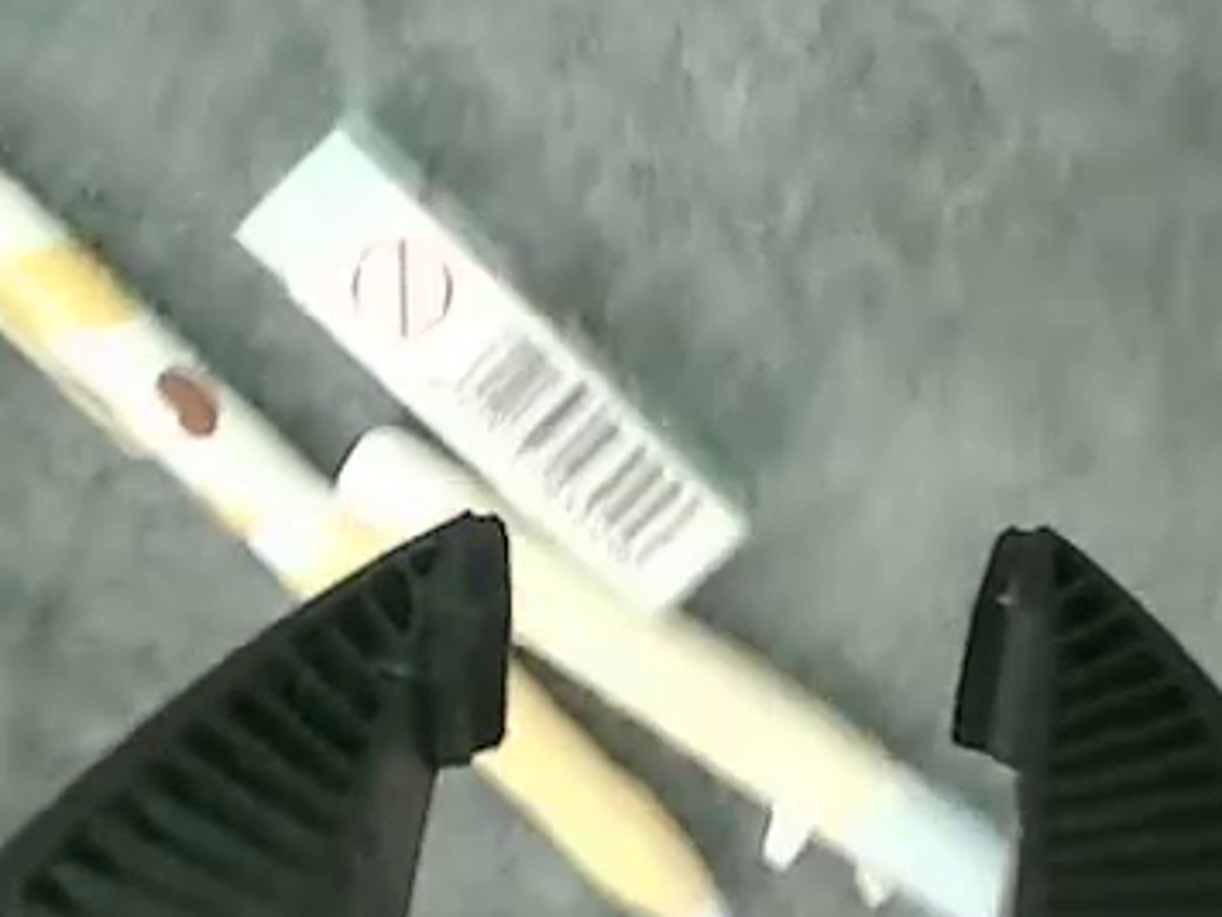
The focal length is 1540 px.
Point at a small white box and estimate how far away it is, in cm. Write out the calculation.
Pixel: (496, 372)
Edges: (293, 173), (696, 586)
Size in pixels = √((696 − 293)² + (586 − 173)²) = 577 px
Actual size ≈ 6.4 cm
Depth = focal length × actual size ÷ size in pixels = 1540 × 6.4 ÷ 577 = 17.1 cm
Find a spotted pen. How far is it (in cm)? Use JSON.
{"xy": [73, 286], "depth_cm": 16.5}
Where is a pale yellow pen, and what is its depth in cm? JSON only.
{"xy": [660, 678], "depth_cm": 17.6}
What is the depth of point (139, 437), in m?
0.17
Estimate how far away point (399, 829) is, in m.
0.11
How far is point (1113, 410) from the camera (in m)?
0.18
